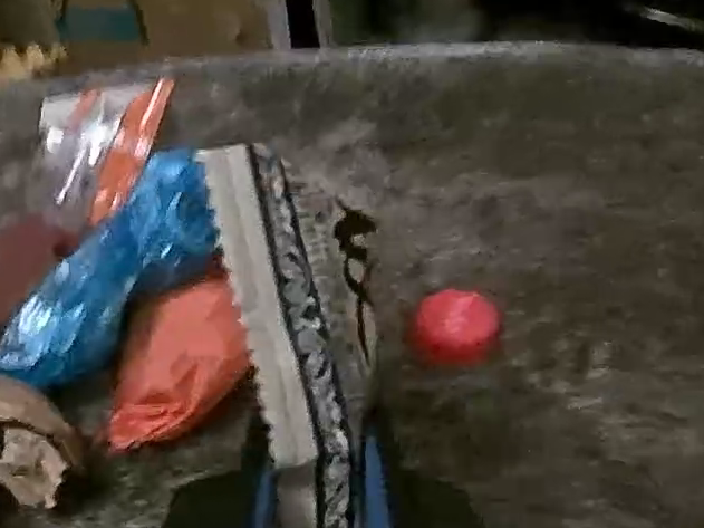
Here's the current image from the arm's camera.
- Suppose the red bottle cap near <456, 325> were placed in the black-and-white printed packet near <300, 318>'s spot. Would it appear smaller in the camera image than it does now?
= no
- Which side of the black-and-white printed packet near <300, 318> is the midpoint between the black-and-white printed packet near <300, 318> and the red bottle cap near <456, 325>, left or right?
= right
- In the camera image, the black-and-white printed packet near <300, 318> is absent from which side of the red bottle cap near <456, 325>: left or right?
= right
